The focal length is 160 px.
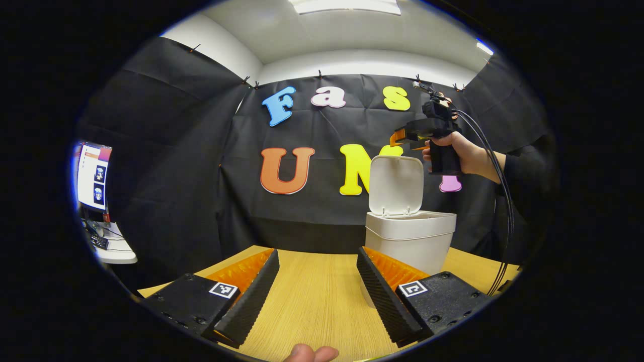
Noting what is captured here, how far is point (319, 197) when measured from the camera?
76.8 cm

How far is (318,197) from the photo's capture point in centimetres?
76.9

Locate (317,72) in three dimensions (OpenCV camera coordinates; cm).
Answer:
(-1.1, -98.9, 97.0)

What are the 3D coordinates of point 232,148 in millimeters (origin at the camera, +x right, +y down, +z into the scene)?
(-496, -236, 808)

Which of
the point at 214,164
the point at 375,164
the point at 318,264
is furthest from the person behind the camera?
the point at 214,164

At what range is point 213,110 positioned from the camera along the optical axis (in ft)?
2.250

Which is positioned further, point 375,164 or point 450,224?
point 375,164

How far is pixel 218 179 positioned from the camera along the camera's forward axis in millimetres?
764

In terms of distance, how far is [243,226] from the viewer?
30.78 inches

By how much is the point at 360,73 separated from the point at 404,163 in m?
1.016

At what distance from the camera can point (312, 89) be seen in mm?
895

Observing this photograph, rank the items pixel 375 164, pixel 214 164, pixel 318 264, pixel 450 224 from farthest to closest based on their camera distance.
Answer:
pixel 214 164, pixel 318 264, pixel 375 164, pixel 450 224

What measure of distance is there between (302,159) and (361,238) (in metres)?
0.539

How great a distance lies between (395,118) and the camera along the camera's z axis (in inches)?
31.30

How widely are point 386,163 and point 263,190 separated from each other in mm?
617

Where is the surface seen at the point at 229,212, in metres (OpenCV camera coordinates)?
(-0.492, 0.175, 0.770)

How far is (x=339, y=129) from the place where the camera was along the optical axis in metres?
0.825

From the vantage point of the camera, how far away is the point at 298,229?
745mm

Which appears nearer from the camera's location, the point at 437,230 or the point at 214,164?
the point at 437,230

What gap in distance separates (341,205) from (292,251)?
0.341 meters

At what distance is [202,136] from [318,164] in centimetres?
65.4

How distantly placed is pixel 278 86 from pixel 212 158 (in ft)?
2.415

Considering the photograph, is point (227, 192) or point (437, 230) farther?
point (227, 192)
